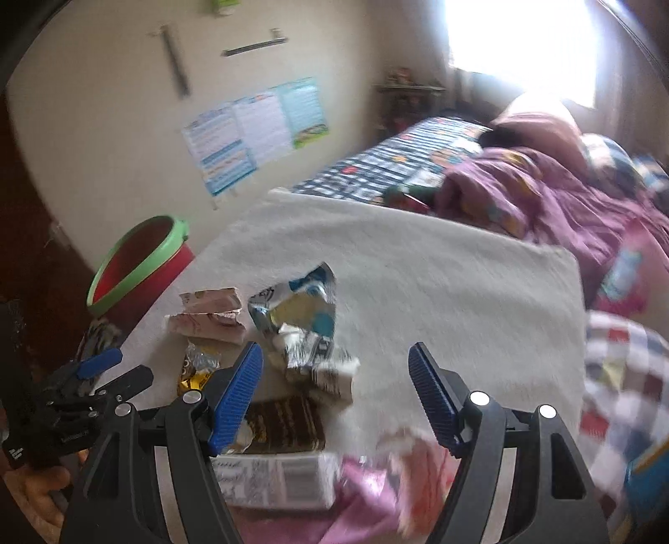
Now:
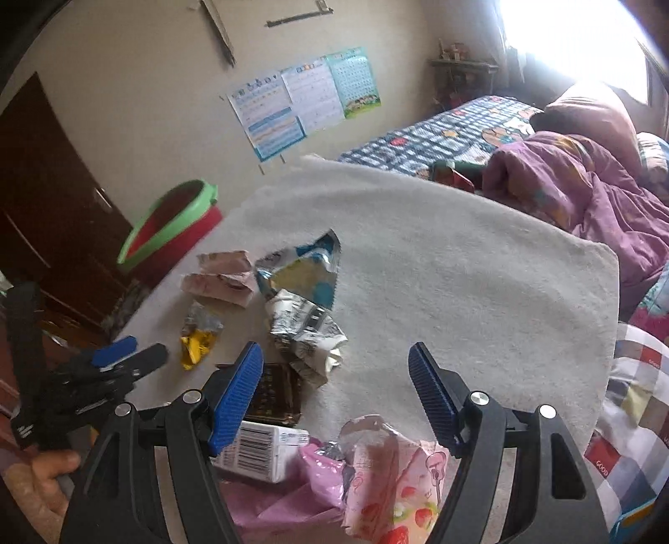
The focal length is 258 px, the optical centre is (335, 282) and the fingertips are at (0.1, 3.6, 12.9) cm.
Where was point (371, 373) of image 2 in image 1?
[382, 389]
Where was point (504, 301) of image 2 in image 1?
[485, 310]
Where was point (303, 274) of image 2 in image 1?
[301, 307]
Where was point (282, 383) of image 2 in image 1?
[302, 414]
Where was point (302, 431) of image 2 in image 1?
[332, 454]
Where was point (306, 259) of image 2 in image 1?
[303, 292]
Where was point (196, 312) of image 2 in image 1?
[191, 353]
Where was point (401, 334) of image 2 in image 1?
[401, 351]
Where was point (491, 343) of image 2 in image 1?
[481, 348]
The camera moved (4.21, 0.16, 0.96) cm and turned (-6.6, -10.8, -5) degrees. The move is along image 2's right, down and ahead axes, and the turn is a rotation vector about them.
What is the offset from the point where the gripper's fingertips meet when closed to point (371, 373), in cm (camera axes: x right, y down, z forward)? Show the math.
Same point in image 1: (382, 389)
Lens distortion: small
Corrected for the turn = (382, 389) rotated by (6.6, 10.8, 5) degrees = (423, 366)
Parallax in x = 423 - 371 = 52 px
Pixels from centre = 423 - 335 = 88 px
Depth = (focal length * move right - pixels from centre * move ahead) / parallax = (258 * 4.21 - 88 * 0.96) / 52 = (1086.18 - 84.48) / 52 = 1001.7 / 52 = 19.3 cm
Right of the camera ≈ 2.8 cm
Down from the camera ≈ 7.2 cm
From the fingertips = (right, down, depth) - fingertips = (2.8, 7.2, 19.3) - (0.1, 3.6, 12.9) = (2.7, 3.6, 6.4) cm
Is that point where the fingertips would close? no
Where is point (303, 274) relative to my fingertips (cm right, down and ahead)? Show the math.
Same point in image 1: (301, 307)
Lens distortion: small
Corrected for the turn = (301, 307) rotated by (6.6, 10.8, 5) degrees = (349, 276)
Parallax in x = 349 - 303 = 46 px
Pixels from centre = 349 - 335 = 14 px
Depth = (focal length * move right - pixels from centre * move ahead) / parallax = (258 * 4.21 - 14 * 0.96) / 46 = (1086.18 - 13.44) / 46 = 1072.74 / 46 = 23.3 cm
Right of the camera = (x - centre x) * depth / focal length = (303 - 335) * 23.3 / 258 = -2.9 cm
Down from the camera = (y - centre y) * depth / focal length = (274 - 282) * 23.3 / 258 = -0.7 cm
From the fingertips = (right, down, depth) - fingertips = (-2.9, -0.7, 23.3) - (0.1, 3.6, 12.9) = (-3.0, -4.3, 10.4) cm
Is that point where the fingertips would close? no
